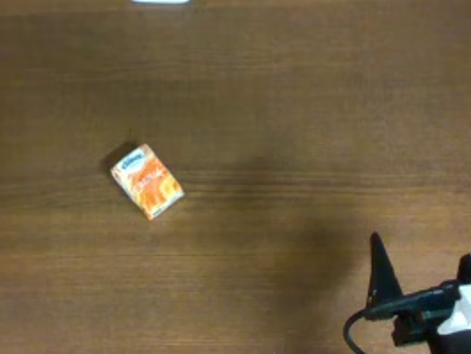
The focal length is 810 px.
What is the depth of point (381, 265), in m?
0.730
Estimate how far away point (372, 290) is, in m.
0.758
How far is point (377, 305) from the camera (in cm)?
71.3
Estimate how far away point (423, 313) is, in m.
0.696
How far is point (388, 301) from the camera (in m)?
0.702
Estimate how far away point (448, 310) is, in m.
0.697
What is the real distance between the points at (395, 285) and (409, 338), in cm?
5.8
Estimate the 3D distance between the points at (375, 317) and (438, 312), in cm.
5.6
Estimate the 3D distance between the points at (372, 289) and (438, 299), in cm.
7.1
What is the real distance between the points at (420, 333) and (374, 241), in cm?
9.3
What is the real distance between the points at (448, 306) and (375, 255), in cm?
8.7
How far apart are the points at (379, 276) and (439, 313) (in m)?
0.059
